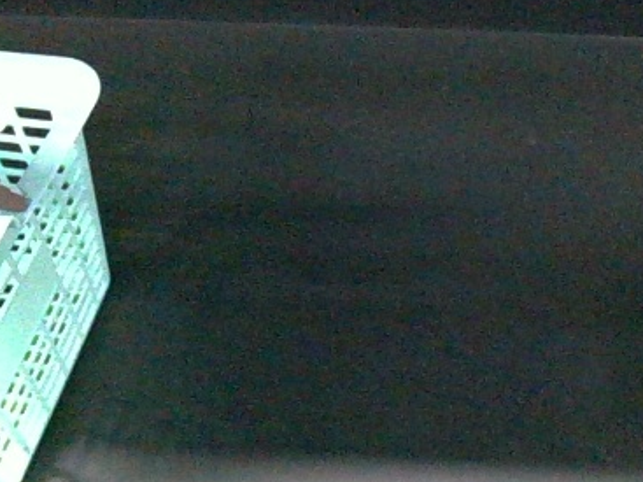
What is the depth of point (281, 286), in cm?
56.6
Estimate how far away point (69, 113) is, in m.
0.433
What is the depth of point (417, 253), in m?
0.633
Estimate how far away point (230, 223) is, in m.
0.652
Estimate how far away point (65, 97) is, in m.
0.435
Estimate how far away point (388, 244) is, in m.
0.650
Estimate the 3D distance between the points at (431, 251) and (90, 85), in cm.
32.8
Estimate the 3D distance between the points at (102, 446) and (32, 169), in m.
0.203
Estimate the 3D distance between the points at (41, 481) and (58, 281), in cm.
13.6
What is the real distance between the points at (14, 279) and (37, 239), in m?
0.030
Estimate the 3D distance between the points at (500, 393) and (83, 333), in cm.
32.6
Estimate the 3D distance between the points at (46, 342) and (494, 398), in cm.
32.6
